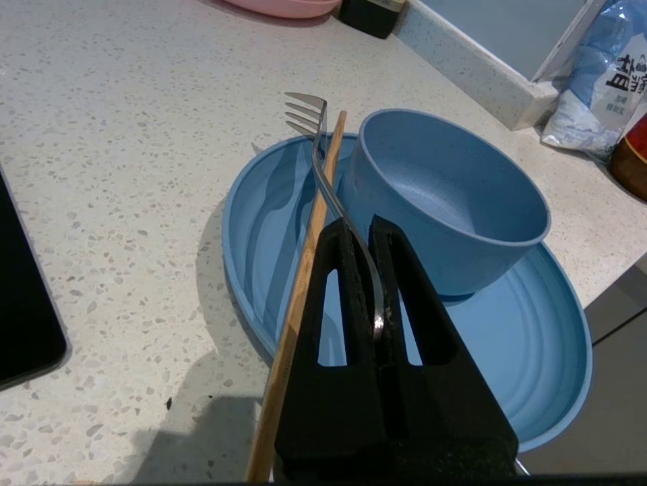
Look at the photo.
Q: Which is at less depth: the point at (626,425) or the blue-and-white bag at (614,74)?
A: blue-and-white bag at (614,74)
